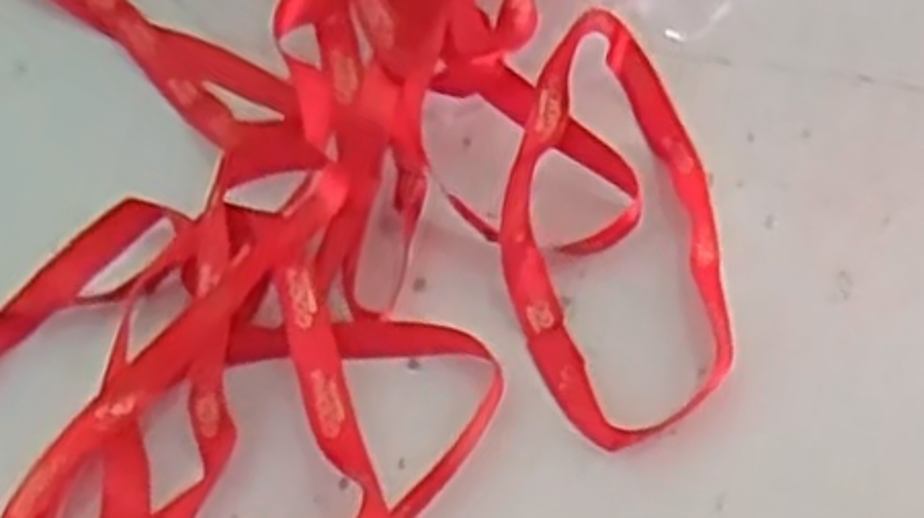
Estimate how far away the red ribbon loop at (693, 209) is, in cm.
37.1
